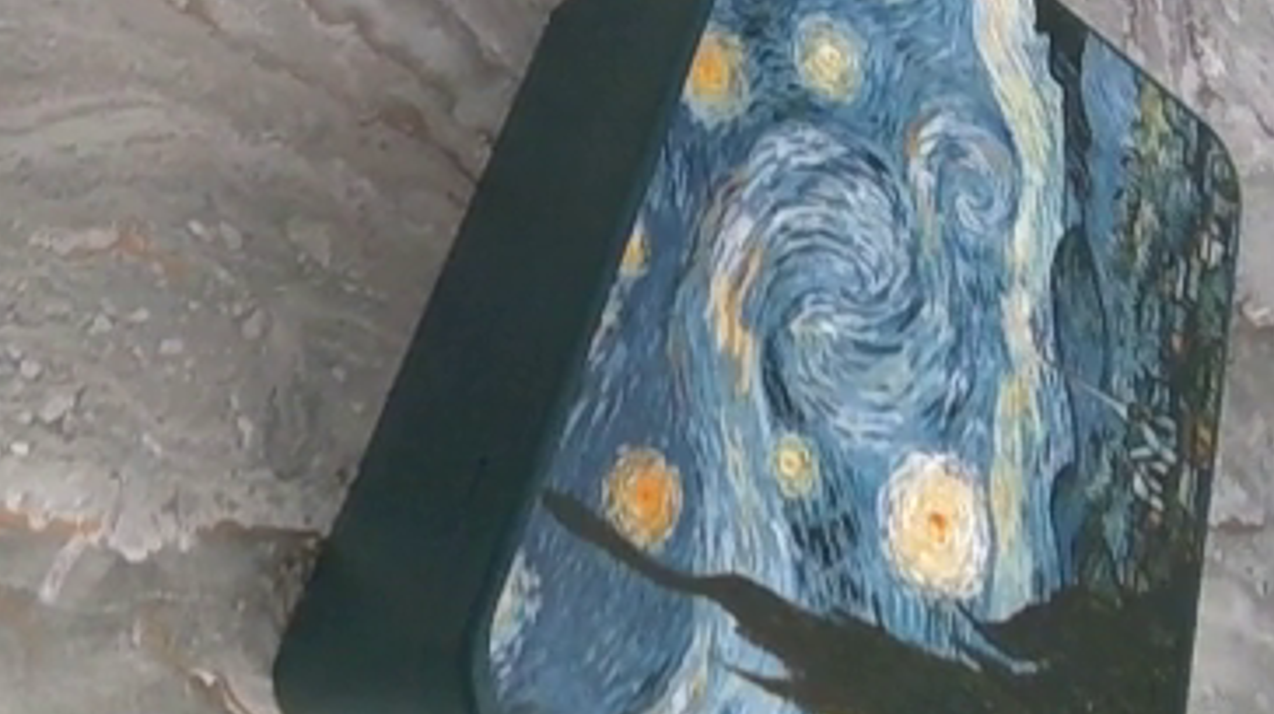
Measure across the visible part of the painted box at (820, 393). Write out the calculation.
Physical size ≈ 14.4 cm
Opposite edges: (455, 236), (1201, 557)
Size in the image = √((1201 - 455)² + (557 - 236)²) = 812 px
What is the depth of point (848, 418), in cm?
20.8
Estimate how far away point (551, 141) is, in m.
0.248
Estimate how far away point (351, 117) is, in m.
0.270
